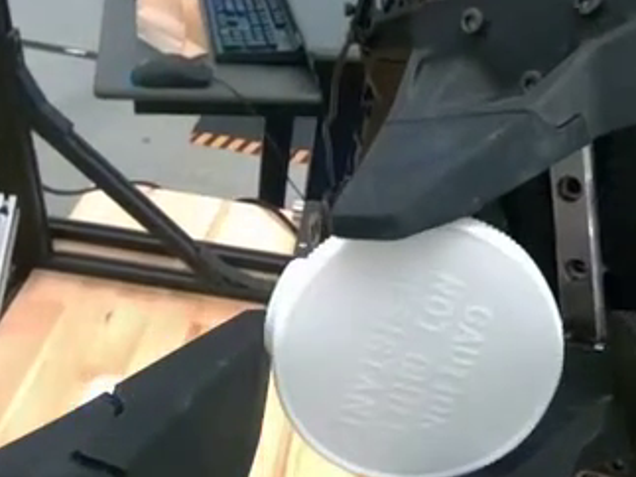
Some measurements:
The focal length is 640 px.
the round cap at (416, 353) range from camera (cm) ... 10
